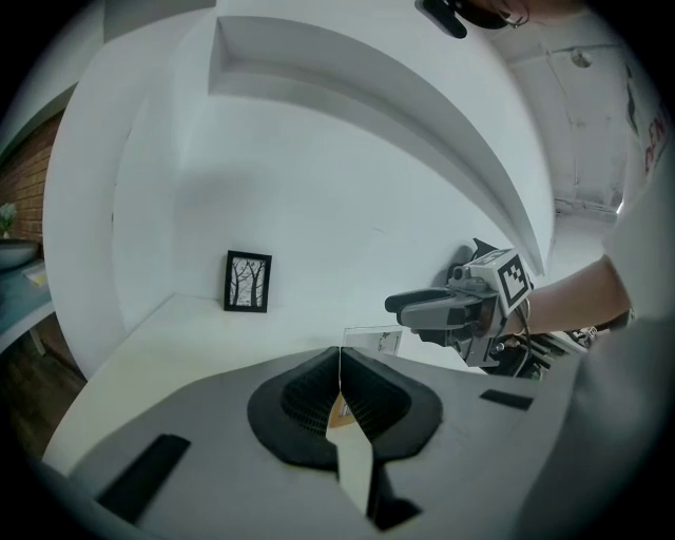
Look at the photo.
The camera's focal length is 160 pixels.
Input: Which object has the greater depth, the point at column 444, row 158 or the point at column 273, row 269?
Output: the point at column 444, row 158
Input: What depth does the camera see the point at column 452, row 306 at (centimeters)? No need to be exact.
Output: 16 centimetres
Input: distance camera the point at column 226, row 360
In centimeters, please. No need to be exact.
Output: 39 centimetres
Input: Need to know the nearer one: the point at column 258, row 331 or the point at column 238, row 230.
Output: the point at column 238, row 230
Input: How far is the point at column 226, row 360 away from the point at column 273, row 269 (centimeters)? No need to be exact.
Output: 33 centimetres
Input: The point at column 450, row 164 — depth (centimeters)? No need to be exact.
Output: 52 centimetres
